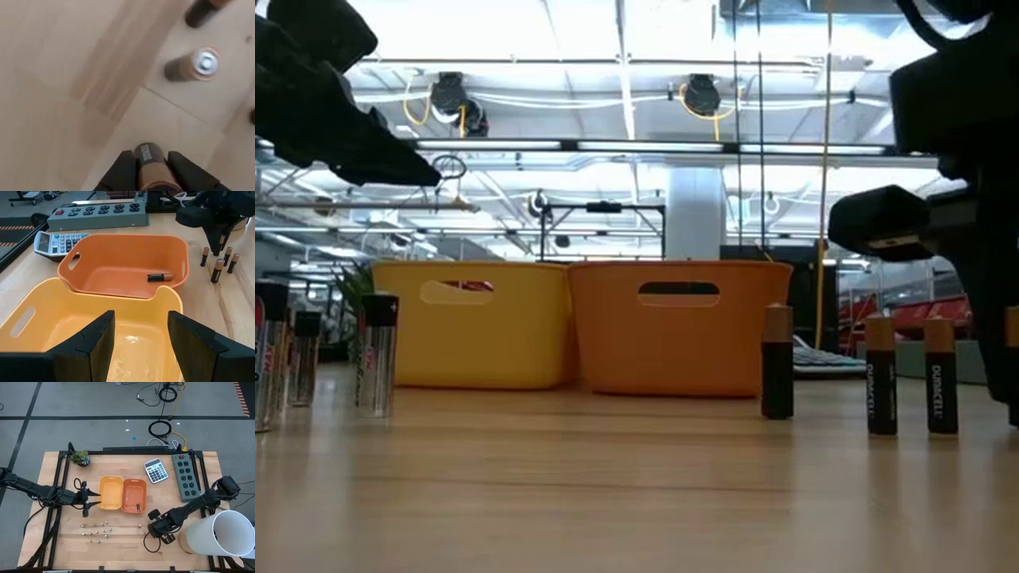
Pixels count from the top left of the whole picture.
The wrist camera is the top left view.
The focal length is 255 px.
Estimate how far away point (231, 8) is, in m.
0.108
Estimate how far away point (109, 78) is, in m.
0.110
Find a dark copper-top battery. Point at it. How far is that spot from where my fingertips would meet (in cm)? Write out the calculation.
Where the fingertips would meet: pixel (152, 161), depth ≈ 10.9 cm
Dark copper-top battery: pixel (151, 181), depth ≈ 7.3 cm
Ahead = object depth - fingertip depth = 7.3 - 10.9 = -3.6 cm
Right of the fingertips ≈ -0.4 cm
Down from the fingertips ≈ 0.0 cm
Total distance = √(ahead² + right² + down²) = √((-3.6)² + (-0.4)² + 0.0²) = 3.6 cm
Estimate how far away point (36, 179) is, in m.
0.114
